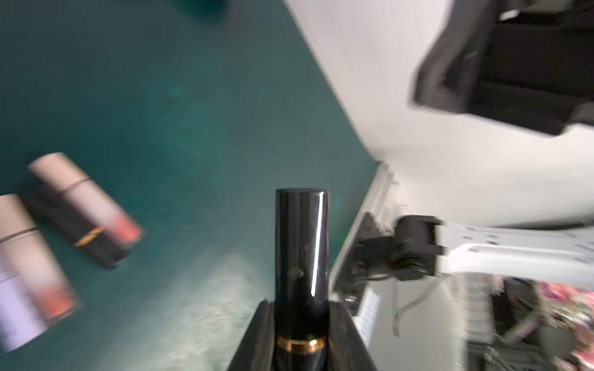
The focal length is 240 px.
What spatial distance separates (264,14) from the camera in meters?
0.465

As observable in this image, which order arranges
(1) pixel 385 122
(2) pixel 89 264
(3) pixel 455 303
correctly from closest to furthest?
(2) pixel 89 264
(1) pixel 385 122
(3) pixel 455 303

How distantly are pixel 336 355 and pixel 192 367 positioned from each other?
0.234 m

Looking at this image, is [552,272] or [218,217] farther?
[552,272]

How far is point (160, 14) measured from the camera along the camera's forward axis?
30.7cm

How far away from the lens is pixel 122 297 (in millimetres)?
217

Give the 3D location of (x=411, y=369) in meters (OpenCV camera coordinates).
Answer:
(0.238, 0.356, 0.504)

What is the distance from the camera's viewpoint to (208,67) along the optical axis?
339mm

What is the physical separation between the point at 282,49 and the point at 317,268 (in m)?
0.486

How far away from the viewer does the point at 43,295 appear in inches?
6.95

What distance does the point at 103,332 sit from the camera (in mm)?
203

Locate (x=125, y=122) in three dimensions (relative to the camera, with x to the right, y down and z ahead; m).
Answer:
(-0.175, -0.060, 0.250)

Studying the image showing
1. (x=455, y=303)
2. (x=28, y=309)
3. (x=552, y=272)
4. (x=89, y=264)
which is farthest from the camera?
(x=455, y=303)

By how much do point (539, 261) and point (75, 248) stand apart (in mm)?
533

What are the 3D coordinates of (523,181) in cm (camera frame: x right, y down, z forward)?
(52.8, -0.9, 55.0)

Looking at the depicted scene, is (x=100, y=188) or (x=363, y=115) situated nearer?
(x=100, y=188)

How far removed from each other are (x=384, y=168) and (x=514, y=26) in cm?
53.7

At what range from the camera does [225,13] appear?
39.0 centimetres

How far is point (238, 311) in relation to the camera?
0.933ft

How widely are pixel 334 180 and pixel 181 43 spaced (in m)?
0.329

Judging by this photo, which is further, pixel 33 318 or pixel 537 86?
pixel 33 318

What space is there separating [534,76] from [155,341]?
0.332 m

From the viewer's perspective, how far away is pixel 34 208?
0.626 feet
